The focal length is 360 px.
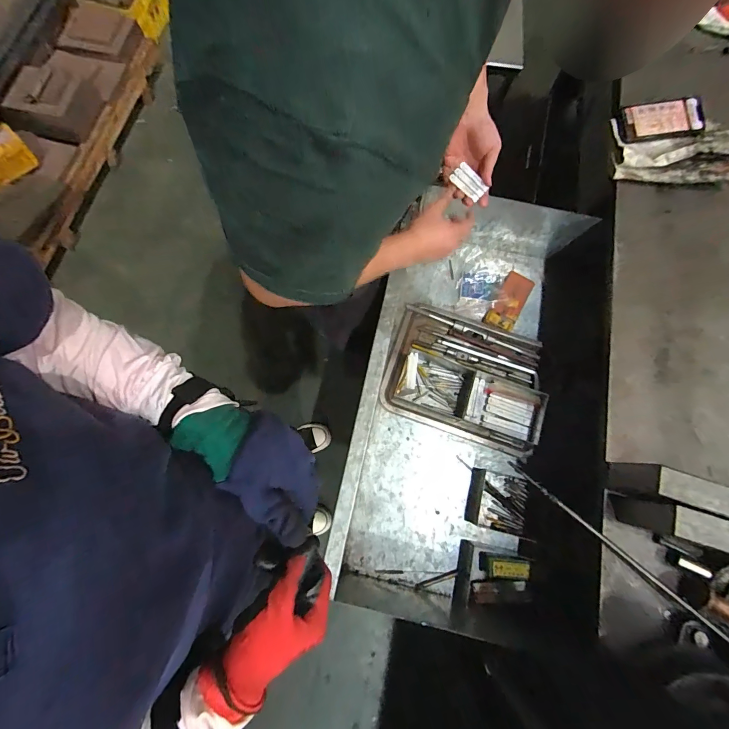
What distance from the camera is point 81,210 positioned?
4.742ft

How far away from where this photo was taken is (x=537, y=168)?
4.081 feet

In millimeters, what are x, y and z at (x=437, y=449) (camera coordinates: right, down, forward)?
(152, 175, 746)

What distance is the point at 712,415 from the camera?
585 mm

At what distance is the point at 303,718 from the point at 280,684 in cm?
11.3

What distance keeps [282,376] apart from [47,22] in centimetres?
172.5

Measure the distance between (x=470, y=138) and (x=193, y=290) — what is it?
3.915 ft

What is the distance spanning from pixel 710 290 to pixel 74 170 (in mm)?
1950

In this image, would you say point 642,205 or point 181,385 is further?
point 642,205

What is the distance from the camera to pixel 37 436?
19.0cm

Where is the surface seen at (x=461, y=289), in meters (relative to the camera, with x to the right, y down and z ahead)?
(0.224, -0.172, 0.831)

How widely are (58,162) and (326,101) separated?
69.53 inches

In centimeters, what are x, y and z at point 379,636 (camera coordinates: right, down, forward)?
(4.9, 87.3, 115.6)

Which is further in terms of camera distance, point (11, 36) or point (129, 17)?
point (129, 17)

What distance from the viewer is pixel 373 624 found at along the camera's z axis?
1.177 m

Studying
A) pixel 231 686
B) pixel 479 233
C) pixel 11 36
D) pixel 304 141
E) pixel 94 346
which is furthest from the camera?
pixel 11 36

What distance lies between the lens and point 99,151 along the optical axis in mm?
1381

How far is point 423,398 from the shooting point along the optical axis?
0.768 meters

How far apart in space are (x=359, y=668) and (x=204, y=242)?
61.63 inches

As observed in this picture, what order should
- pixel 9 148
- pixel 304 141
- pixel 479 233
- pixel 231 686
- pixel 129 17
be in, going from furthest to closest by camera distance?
pixel 129 17 > pixel 9 148 > pixel 479 233 > pixel 231 686 > pixel 304 141

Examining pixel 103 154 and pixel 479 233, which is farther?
pixel 103 154

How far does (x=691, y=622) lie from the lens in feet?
1.601

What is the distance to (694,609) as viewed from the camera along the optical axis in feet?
1.606
